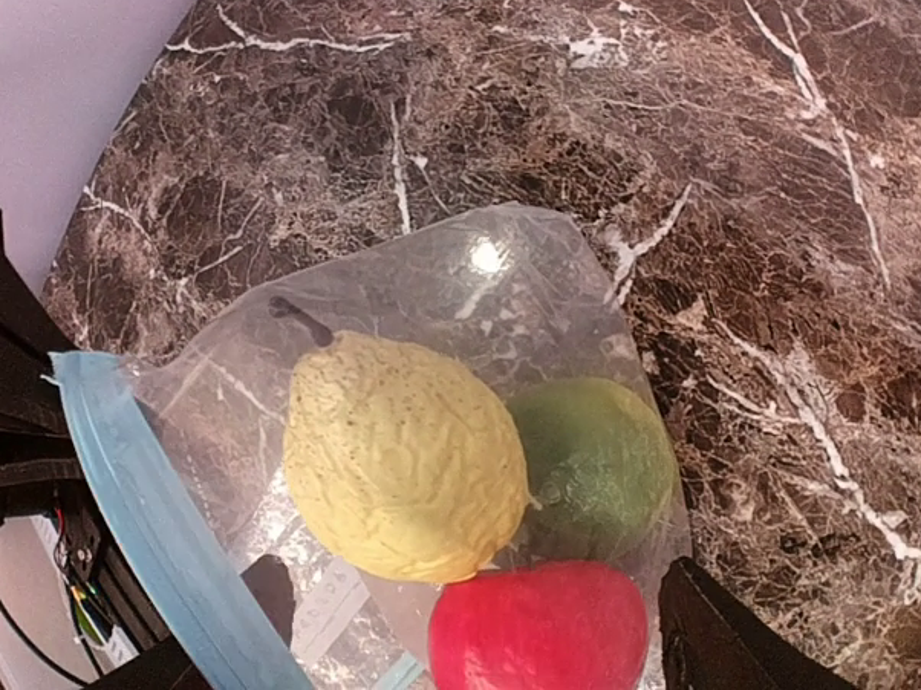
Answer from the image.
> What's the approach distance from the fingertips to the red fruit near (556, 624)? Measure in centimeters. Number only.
2.0
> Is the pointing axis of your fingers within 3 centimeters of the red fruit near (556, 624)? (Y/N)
N
